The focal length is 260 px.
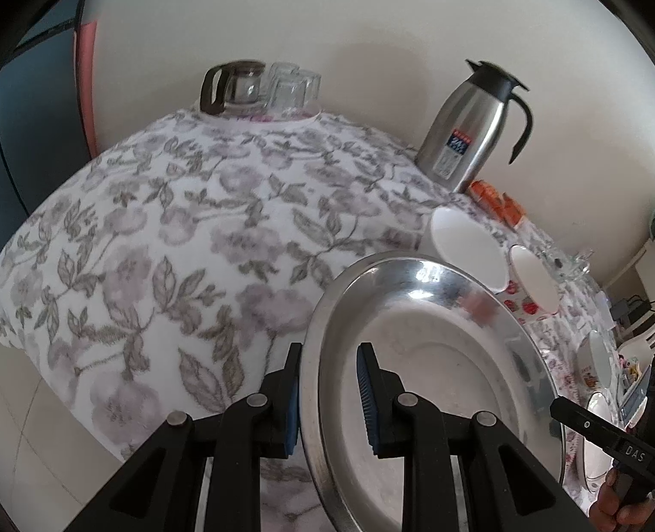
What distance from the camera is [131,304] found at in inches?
7.34

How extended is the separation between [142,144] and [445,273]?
0.484 m

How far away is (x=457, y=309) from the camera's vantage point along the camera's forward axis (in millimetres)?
198

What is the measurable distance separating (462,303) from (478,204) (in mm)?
359

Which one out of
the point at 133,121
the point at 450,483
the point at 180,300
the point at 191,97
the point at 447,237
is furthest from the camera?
the point at 133,121

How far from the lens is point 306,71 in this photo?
18.12 inches

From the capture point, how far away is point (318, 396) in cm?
9.2

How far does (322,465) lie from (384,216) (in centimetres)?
31.2

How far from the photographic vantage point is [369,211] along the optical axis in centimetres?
34.0

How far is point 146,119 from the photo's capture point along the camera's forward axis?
67.7cm

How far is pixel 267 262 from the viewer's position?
0.251 meters

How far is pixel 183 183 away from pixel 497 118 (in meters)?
0.519

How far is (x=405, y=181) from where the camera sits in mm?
424

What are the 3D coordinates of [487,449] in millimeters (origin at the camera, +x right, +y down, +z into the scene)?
(45, 50, 50)

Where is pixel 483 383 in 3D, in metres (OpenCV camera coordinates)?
(0.127, 0.093, 0.171)

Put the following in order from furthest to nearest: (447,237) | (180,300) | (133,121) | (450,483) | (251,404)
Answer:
(133,121) > (447,237) > (180,300) > (251,404) > (450,483)

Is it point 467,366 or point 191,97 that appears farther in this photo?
point 191,97

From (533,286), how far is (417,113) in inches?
17.55

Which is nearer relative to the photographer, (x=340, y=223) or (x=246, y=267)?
(x=246, y=267)

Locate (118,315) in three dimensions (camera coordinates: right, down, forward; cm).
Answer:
(-18.6, 4.0, 17.6)

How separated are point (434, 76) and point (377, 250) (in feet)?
1.533

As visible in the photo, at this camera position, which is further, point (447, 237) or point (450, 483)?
point (447, 237)

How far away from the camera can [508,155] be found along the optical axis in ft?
1.583
